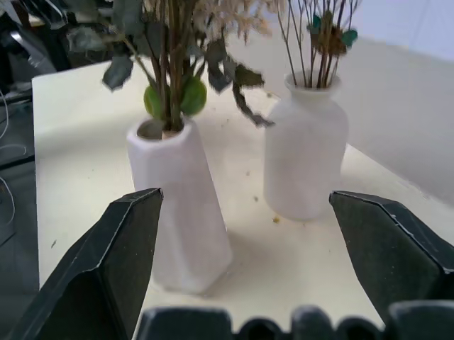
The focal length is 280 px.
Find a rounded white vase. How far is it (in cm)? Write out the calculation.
Position in the image: (306, 139)
Edge pixels: (265, 146), (345, 149)
Span in pixels = √((345 − 265)² + (149 − 146)²) = 80 px
Real span ≈ 8.3 cm
Depth = focal length × real span / span in pixels = 280 × 8.3 / 80 = 29.1 cm
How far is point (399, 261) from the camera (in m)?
0.068
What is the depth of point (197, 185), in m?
0.207
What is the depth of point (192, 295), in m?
0.256
